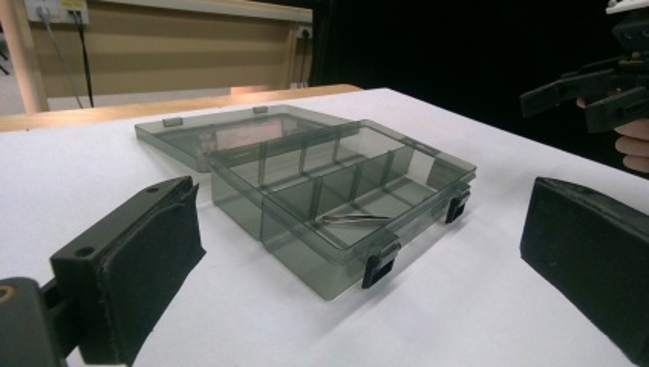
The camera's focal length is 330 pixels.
Give the range difference of the spot at pixel (202, 43) relative to the spot at pixel (271, 196). Answer in a sentence.
Seen from the camera, the spot at pixel (202, 43) lies further off than the spot at pixel (271, 196) by about 125.3 centimeters.
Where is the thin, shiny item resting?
Inside a compartment of the plastic box
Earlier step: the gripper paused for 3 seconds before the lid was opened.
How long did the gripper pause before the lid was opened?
3 seconds
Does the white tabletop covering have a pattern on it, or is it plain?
It looks plain, with no printed pattern.
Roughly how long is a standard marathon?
About 42.2 kilometres
Checking: how far is the spot at pixel (274, 159) from my camera right now? Answer in a sentence.
The distance from the camera to the spot at pixel (274, 159) is 29.6 centimeters.
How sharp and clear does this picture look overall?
It looks a little soft and grainy, though the main objects are easy to make out.
In this picture, how far from the camera is the point @ (352, 219)? Answer in a sentence.
The estimated depth of the point @ (352, 219) from the camera is 26.6 centimeters.
